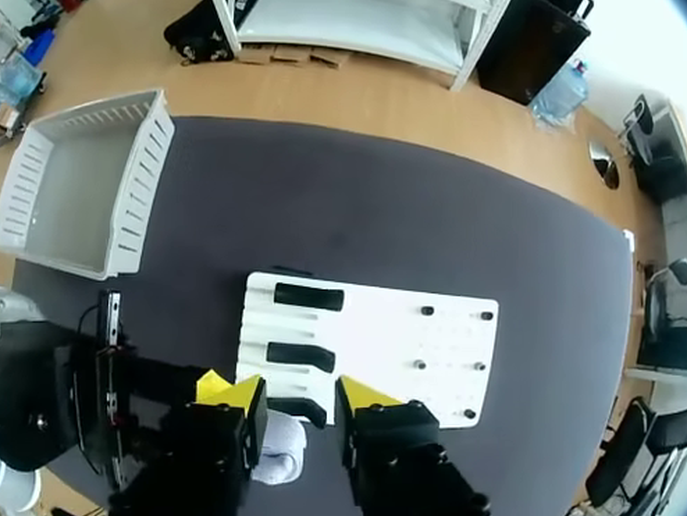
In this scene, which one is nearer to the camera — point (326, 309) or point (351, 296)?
point (326, 309)

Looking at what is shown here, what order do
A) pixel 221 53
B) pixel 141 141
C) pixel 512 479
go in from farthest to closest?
pixel 221 53 → pixel 512 479 → pixel 141 141

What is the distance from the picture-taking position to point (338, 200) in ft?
1.102

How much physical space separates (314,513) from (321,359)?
9.07 inches

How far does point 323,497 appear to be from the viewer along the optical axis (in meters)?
0.276

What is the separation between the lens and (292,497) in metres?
0.273

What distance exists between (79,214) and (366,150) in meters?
0.430

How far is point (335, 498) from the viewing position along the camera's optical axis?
27.6 centimetres

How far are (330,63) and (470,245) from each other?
4.336ft

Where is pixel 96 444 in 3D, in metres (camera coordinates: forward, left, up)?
(0.096, 0.138, -0.106)

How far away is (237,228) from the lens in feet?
1.056

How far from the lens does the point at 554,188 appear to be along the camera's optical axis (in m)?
1.229

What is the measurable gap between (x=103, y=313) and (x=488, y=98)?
174.9cm

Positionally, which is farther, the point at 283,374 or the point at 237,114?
the point at 237,114

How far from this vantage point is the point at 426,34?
3.777 feet

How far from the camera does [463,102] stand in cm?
126.2

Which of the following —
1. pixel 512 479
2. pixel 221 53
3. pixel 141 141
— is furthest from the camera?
pixel 221 53

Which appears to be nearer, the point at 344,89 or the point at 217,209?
the point at 217,209

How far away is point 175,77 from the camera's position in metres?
1.186

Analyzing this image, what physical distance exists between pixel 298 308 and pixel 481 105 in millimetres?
1514

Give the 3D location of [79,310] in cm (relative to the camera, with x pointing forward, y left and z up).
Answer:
(28.5, 36.7, -7.0)

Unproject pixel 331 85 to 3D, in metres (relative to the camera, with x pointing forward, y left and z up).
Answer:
(1.215, 0.034, 0.813)

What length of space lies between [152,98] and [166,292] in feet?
0.828
